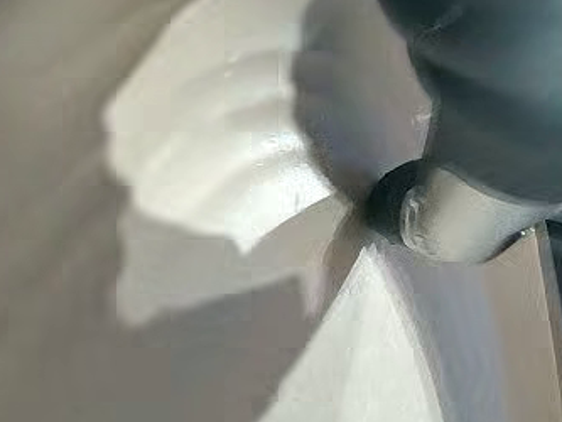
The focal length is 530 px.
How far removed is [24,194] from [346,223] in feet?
0.226

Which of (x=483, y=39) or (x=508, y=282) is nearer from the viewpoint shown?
(x=483, y=39)

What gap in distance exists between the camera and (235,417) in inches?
3.86

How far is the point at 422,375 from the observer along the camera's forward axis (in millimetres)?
131

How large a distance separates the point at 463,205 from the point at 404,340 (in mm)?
50

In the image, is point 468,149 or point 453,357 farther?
point 453,357

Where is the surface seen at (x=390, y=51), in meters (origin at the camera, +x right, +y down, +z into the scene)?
(0.022, -0.033, 0.110)

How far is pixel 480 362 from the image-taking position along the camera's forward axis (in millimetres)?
148

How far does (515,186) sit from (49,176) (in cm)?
7.7

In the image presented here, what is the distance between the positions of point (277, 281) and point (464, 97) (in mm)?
50

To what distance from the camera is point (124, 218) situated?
0.329ft

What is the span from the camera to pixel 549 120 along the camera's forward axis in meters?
0.077

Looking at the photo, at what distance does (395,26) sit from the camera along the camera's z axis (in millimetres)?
86

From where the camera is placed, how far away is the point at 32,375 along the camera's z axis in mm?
86

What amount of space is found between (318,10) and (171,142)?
0.121 ft

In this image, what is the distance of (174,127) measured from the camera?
0.102 metres

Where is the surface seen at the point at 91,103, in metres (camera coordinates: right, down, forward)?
(-0.035, -0.020, 0.094)

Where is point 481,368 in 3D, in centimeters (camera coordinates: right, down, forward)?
(5.3, 4.2, 14.9)

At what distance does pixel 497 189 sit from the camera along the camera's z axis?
79mm

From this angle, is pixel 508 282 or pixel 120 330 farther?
pixel 508 282
